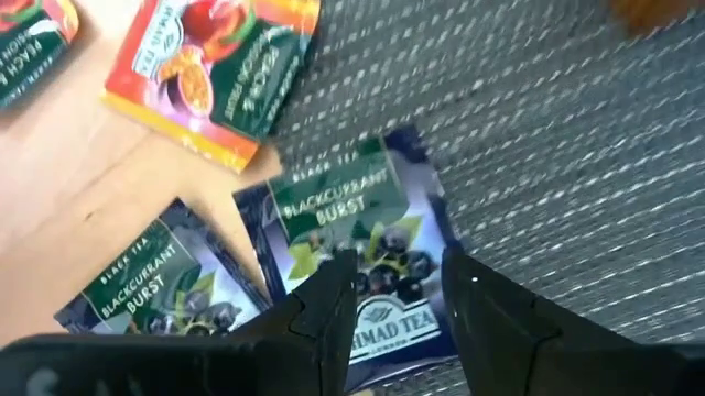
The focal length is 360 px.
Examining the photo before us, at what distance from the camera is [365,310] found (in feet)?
0.38

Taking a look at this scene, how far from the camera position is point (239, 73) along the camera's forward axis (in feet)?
0.42

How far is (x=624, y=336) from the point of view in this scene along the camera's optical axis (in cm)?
10.9

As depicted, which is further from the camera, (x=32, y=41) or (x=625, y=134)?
(x=32, y=41)

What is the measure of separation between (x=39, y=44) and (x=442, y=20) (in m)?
0.16

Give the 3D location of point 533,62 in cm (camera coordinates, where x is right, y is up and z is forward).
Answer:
(6.1, 4.8, 12.1)

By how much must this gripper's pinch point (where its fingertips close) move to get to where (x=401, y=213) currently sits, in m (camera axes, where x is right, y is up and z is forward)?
(0.005, 0.015, 0.009)

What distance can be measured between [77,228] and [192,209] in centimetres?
4.7

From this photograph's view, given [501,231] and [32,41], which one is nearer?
[501,231]

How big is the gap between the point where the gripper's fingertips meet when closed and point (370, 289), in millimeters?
12

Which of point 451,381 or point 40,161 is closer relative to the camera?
point 451,381

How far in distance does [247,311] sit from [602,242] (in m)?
0.12

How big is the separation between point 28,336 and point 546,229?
19.2 cm

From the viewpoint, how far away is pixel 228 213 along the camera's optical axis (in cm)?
12.6

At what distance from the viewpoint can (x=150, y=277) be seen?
126 mm

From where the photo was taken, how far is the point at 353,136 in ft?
0.41

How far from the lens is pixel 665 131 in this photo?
11.2cm

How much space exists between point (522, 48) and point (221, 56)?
10.7 cm

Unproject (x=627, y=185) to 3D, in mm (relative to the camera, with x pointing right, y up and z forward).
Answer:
(87, 5, 112)

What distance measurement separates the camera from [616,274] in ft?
0.36

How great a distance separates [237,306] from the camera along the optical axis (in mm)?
120

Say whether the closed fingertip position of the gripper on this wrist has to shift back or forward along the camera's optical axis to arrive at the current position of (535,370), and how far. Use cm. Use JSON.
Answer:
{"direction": "back", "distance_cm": 5.4}

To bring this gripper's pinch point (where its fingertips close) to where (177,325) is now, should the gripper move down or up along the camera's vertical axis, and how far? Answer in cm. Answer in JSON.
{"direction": "down", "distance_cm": 2.3}

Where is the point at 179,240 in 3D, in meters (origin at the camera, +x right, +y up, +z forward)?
(-0.063, -0.013, 0.126)
